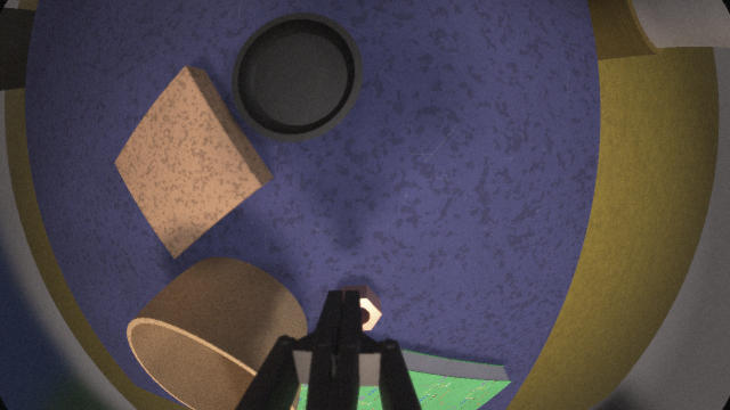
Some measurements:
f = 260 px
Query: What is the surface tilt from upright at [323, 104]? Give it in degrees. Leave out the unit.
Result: 90
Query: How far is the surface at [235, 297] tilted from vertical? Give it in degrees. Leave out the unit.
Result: 3
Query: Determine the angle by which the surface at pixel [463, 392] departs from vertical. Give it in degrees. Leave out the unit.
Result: 90
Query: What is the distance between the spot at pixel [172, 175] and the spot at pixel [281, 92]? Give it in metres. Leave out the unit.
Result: 0.09
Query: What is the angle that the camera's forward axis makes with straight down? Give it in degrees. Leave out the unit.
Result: 18
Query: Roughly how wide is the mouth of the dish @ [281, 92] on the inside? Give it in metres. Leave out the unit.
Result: 0.07
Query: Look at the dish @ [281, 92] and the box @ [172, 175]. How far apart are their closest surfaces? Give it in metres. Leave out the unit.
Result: 0.01
